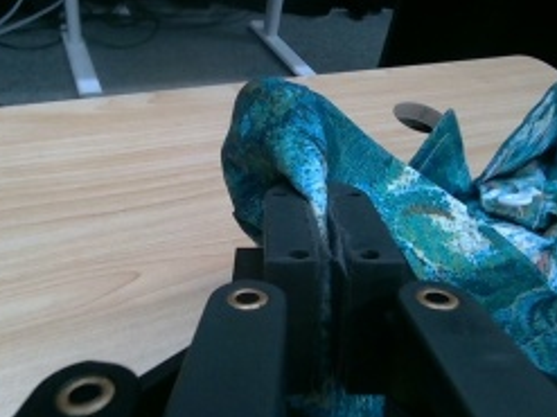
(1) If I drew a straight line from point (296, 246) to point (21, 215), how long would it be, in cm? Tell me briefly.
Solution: Best guess: 23.9 centimetres.
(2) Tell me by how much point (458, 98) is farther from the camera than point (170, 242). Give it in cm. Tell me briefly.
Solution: Around 19.5 centimetres, I think.
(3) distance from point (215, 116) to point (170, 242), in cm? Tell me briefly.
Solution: It comes to 13.6 centimetres.
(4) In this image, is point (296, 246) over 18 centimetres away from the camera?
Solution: nope
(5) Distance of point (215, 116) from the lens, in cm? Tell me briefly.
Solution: 37.8 centimetres.
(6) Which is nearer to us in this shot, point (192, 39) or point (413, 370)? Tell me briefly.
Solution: Point (413, 370), it seems.
